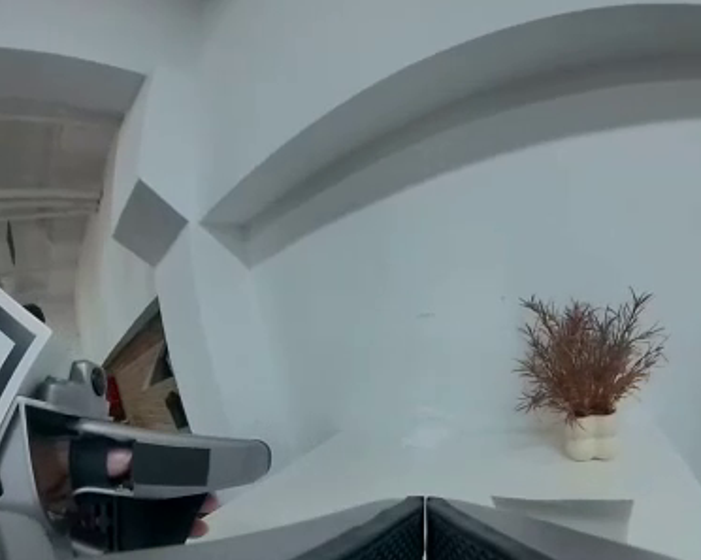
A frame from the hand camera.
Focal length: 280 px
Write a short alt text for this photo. Reddish-brown plant in a white niche
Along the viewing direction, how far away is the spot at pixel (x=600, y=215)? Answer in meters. 0.387 meters
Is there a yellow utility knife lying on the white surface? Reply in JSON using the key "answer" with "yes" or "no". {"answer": "no"}
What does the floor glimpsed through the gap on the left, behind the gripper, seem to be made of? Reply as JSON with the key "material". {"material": "wood"}
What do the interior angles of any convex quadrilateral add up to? They add up to 360 degrees.
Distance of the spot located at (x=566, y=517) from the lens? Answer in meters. 0.163 meters
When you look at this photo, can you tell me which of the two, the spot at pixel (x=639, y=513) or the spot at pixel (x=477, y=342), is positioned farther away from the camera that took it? the spot at pixel (x=477, y=342)
